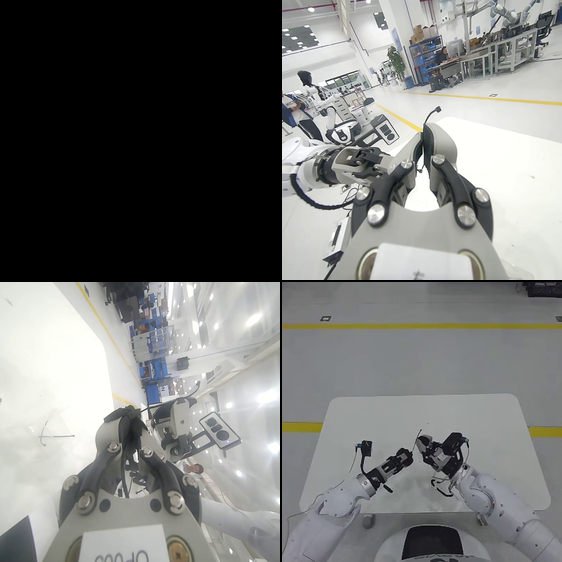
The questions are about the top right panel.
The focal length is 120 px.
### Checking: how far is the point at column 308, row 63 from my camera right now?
Approximately 479.7cm.

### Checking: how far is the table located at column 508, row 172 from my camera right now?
Approximately 36.3cm.

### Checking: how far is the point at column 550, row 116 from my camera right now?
Approximately 147.1cm.

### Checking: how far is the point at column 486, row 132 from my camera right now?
Approximately 53.1cm.

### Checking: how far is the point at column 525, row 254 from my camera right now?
Approximately 23.6cm.

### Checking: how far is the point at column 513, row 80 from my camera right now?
Approximately 260.4cm.

